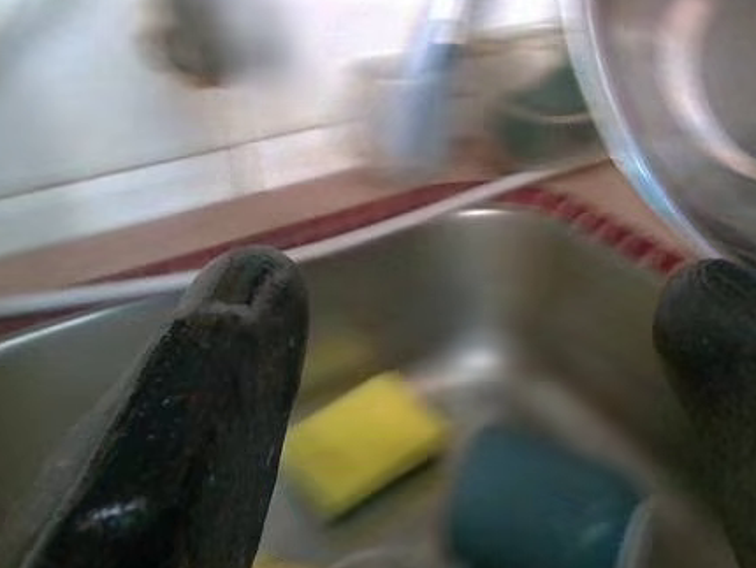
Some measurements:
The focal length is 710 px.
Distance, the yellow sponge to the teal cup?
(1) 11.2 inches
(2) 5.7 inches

(2)

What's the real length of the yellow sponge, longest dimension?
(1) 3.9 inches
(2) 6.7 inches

(1)

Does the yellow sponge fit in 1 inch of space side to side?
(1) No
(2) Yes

(1)

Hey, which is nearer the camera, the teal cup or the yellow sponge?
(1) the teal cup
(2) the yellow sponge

(1)

